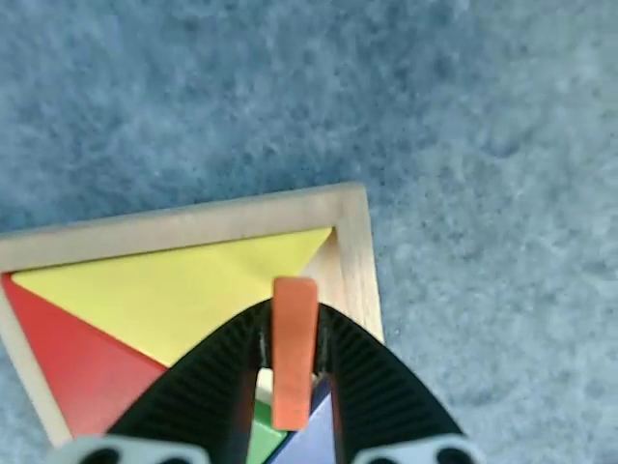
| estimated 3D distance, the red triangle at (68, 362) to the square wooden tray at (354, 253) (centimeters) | 9.8 |
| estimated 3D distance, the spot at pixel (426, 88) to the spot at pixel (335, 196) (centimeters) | 3.8 |
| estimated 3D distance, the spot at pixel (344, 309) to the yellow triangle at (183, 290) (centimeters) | 5.0 |
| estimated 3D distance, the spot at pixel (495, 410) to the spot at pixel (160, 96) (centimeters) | 15.3 |
